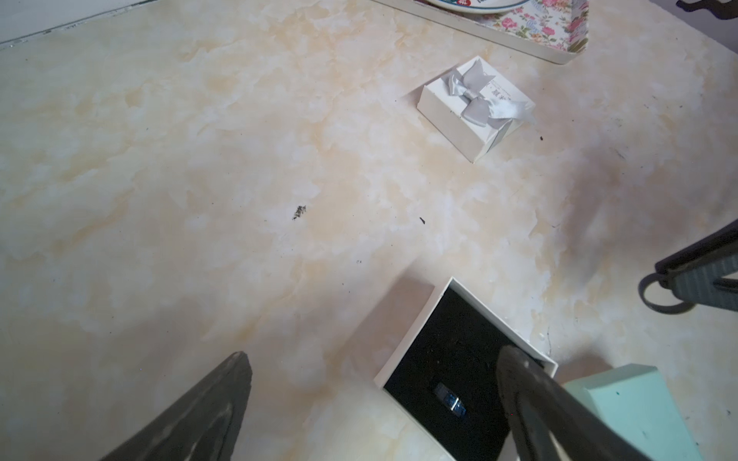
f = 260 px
Input: Can you tell if the grey satin bow located at (482, 109) is to the left of your hand?
Output: Nope.
Input: Does a leftward translation of the gripper move it away from the pale teal block located at (626, 394)?
Output: Yep.
Input: Does the distance from the fingertips to the white bow box located at (442, 108), in a straight line, come to at most 50 cm?
Output: Yep.
Input: On which side of the floral tray located at (544, 27) does the gripper appear in the picture, right or left?
Output: Left.
Input: From where the camera sits, is the pale teal block located at (626, 394) closer or farther than the grey satin bow located at (482, 109)?
Output: Closer.
Input: The pale teal block located at (626, 394) is the goal; which way does the floral tray located at (544, 27) move relative to the camera: farther or closer?
Output: Closer.
Input: With respect to the picture, does the grey satin bow located at (482, 109) head down or up to reach the floral tray located at (544, 27)?
Output: Up.
